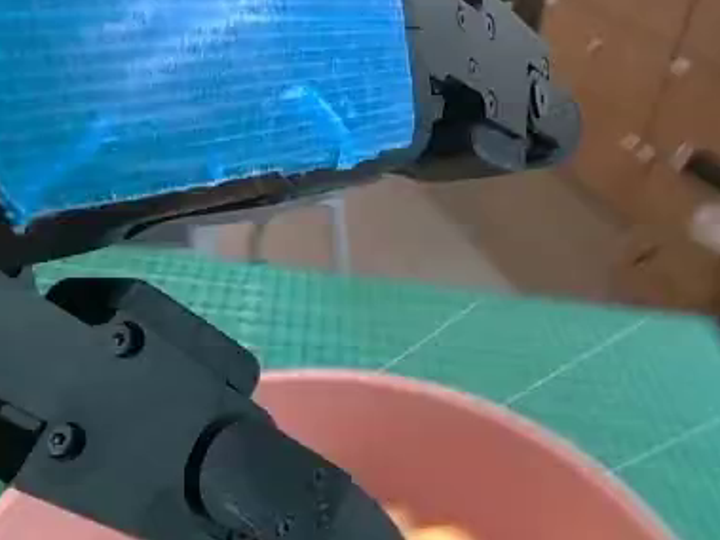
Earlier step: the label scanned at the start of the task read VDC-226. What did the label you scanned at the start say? VDC-226
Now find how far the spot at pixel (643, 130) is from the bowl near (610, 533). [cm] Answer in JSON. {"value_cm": 207.2}
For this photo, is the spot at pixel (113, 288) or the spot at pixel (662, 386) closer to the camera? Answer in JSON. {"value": "spot at pixel (113, 288)"}
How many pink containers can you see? Just one
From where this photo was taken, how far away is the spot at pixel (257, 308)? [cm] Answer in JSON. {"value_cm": 44.3}
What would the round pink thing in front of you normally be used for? Holding things
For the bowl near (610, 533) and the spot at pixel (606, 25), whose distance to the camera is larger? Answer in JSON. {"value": "spot at pixel (606, 25)"}
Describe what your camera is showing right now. Two dark gripper fingers reach in from the left, and a shiny blue ribbed surface is by the upper one. Below them is a round pink container with something yellowish-orange inside, resting on a green mat with a grid of lines. Beyond the mat is a blurry brown background.
